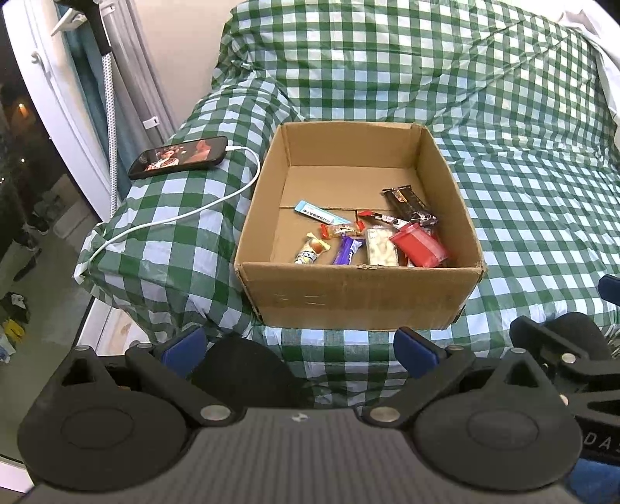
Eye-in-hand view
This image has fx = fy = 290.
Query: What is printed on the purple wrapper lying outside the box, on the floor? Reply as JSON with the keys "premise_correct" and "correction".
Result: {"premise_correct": false, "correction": "The purple wrapper is inside the box, not outside it on the floor."}
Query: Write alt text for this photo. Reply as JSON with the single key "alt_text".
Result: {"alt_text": "An open box holding a few small wrapped items sits on a seat with a checked cover, with a plugged-in phone to its left and black gripper parts in the foreground."}
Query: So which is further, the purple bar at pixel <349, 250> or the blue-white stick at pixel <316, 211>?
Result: The blue-white stick is further.
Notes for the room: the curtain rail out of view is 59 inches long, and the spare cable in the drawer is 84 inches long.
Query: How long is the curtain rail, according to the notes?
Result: 59 inches
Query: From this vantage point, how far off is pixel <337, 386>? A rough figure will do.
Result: Its depth is about 42 cm.
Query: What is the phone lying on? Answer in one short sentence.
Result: The phone is lying on the checked cover, over what looks like an armrest.
